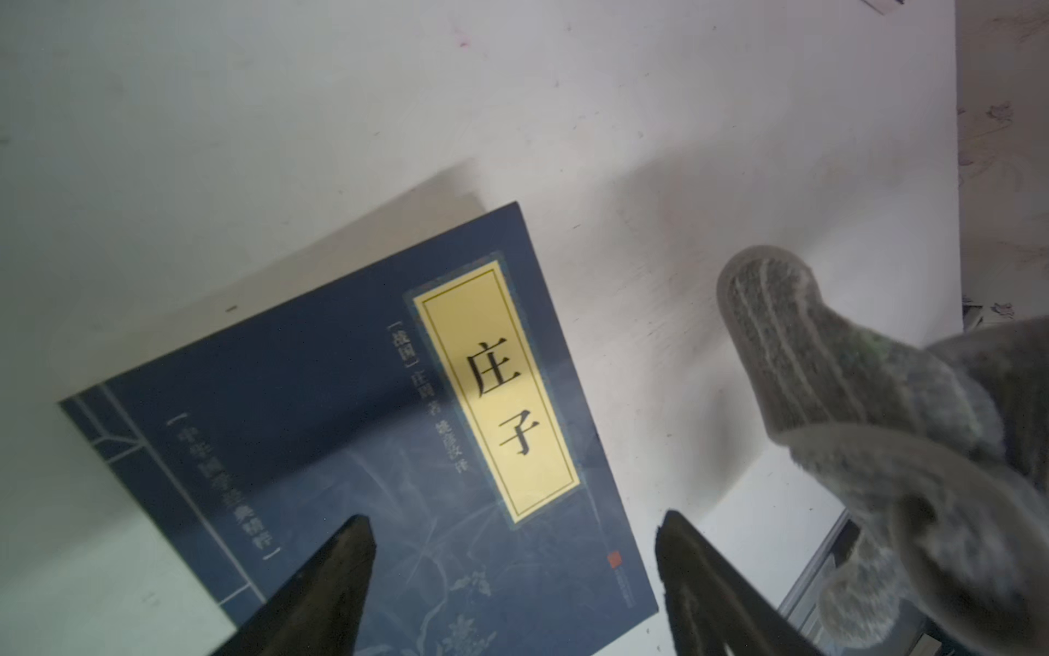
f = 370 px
Query: How long is the yellow title label located at (467, 310) please?
Result: Physically, the yellow title label located at (467, 310) is about 0.087 m in length.
Query: What gripper opening do I need for the yellow title label located at (467, 310)?
Result: From the image, the width of the yellow title label located at (467, 310) is estimated at 0.029 m.
